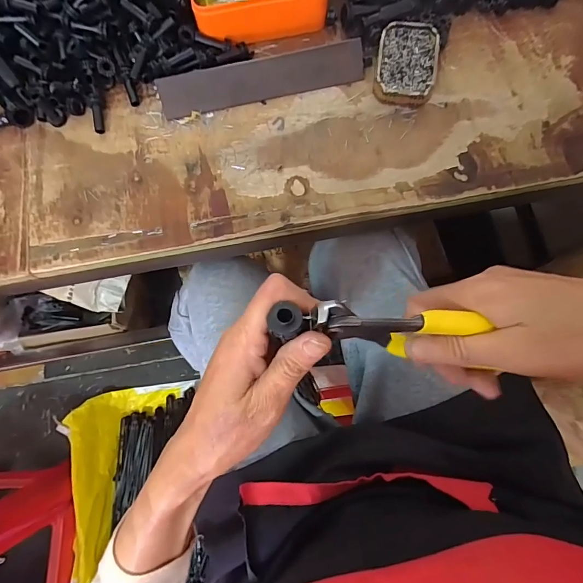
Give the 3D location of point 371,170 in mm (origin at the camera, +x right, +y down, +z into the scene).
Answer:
(83, -124, 392)

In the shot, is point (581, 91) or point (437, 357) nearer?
point (437, 357)

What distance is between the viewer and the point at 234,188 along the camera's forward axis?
1.285ft

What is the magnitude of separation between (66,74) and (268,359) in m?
0.401

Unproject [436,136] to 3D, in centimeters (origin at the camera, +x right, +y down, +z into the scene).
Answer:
(15.1, -16.1, 39.6)

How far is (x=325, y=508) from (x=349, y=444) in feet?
0.223

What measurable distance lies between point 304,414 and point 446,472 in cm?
16.4

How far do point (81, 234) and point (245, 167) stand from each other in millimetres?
180

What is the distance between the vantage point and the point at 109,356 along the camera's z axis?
3.501 ft

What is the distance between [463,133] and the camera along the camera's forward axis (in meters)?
0.395

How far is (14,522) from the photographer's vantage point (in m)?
0.807

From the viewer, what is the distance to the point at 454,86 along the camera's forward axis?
0.407m

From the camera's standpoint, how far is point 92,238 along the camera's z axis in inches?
14.99

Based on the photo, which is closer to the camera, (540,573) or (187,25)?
(540,573)

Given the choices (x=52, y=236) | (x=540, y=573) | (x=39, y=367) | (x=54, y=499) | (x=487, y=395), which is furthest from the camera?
(x=39, y=367)

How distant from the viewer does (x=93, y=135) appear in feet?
1.343

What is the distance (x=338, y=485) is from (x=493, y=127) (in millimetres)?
402

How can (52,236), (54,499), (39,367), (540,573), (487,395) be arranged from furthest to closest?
1. (39,367)
2. (54,499)
3. (52,236)
4. (487,395)
5. (540,573)

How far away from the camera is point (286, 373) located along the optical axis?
0.216m

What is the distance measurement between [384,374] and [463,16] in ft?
1.363

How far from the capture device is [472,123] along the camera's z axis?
39.7cm

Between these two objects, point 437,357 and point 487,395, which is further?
point 487,395

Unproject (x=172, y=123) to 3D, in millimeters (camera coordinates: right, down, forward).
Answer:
(-129, -181, 410)
